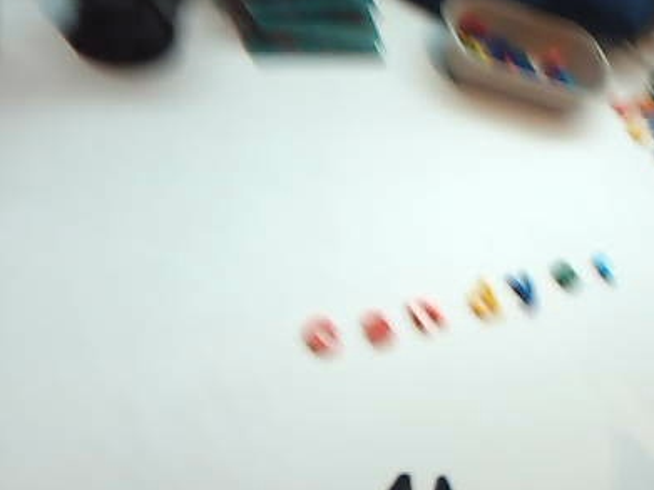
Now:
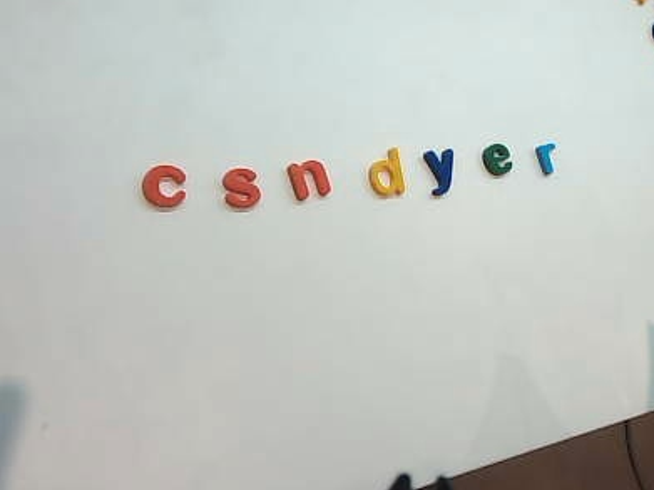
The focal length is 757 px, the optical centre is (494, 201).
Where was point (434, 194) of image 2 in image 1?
[522, 309]
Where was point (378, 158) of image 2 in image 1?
[473, 287]
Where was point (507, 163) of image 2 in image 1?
[572, 275]
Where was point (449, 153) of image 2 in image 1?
[525, 275]
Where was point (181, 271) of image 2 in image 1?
[351, 396]
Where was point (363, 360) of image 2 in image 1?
[504, 448]
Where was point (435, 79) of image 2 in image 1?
[500, 223]
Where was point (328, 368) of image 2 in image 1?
[478, 458]
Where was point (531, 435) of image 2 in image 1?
out of view
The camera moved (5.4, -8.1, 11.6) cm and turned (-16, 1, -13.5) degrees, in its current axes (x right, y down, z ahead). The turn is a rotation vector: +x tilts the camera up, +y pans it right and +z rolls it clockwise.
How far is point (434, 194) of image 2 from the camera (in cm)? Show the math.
In image 1: (522, 309)
Lens distortion: small
Without the rotation = (522, 309) rotated by (16, -1, 13.5) degrees = (508, 100)
Shift in y = 100 - 194 = -94 px
Pixels from centre = 100 - 201 = -101 px
Depth = (focal length * move down - pixels from centre * move ahead) / shift = (757 * (-8.1) - (-101) * 11.6) / (-94) = (-6131.7 - (-1171.6)) / (-94) = -4960.1 / (-94) = 52.8 cm
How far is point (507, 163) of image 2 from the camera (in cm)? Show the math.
In image 1: (572, 275)
Lens distortion: small
Without the rotation = (572, 275) rotated by (16, -1, 13.5) degrees = (565, 79)
Shift in y = 79 - 163 = -84 px
Pixels from centre = 79 - 201 = -122 px
Depth = (focal length * move down - pixels from centre * move ahead) / shift = (757 * (-8.1) - (-122) * 11.6) / (-84) = (-6131.7 - (-1415.2)) / (-84) = -4716.5 / (-84) = 56.1 cm
